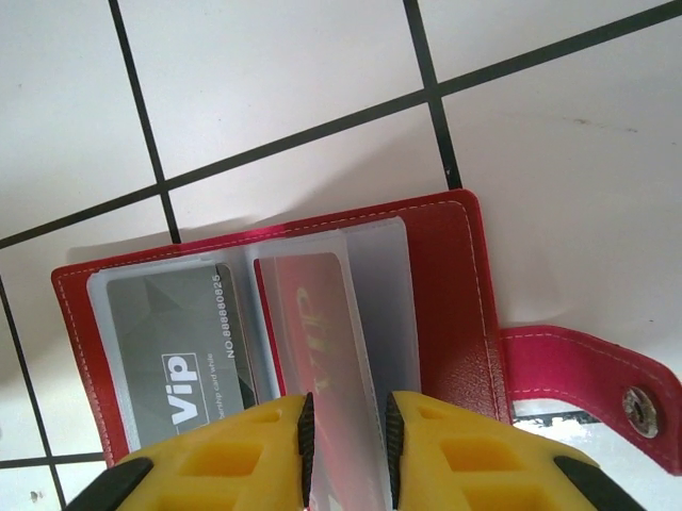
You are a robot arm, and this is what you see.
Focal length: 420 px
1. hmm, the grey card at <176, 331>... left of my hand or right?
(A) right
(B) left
(B) left
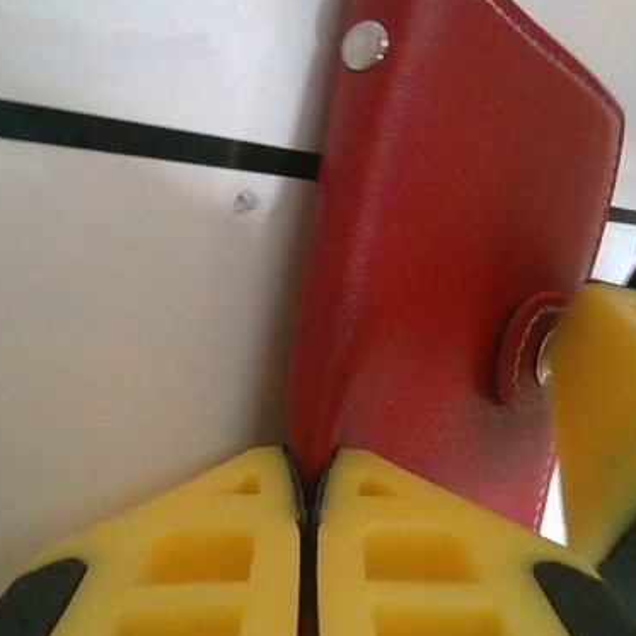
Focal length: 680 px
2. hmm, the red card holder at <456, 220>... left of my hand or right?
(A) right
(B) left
(A) right
